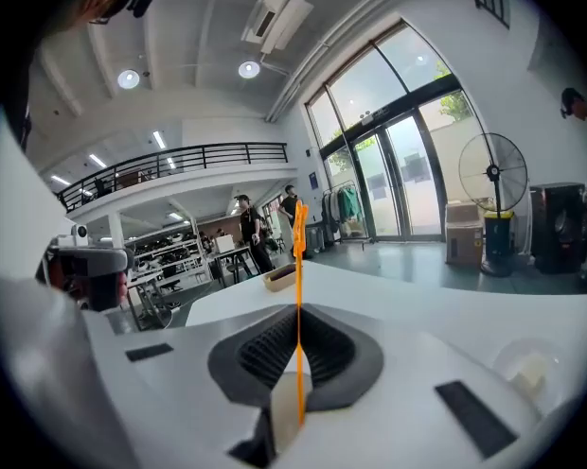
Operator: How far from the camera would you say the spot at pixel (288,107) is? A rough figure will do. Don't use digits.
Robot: Four hundred six centimetres
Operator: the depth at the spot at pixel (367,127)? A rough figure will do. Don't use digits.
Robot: Two hundred forty-six centimetres
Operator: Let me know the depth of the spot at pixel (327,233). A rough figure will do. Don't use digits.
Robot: Four hundred five centimetres
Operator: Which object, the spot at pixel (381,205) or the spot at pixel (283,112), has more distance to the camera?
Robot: The spot at pixel (283,112)
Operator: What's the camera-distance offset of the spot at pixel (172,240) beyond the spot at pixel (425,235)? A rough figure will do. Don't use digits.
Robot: Eighty-six centimetres
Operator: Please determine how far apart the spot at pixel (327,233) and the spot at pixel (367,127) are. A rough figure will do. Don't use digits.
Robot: Two hundred eighty-eight centimetres
